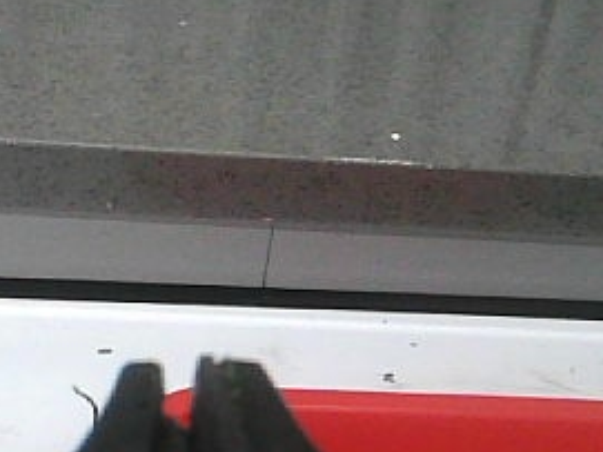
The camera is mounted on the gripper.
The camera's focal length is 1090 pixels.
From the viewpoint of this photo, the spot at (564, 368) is 23.7 in away.
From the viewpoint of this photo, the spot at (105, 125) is 22.3 in away.
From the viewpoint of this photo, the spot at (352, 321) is 24.2 in away.
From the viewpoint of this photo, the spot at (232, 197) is 22.5 in away.
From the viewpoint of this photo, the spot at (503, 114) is 25.8 in away.
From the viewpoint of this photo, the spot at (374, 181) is 22.8 in away.
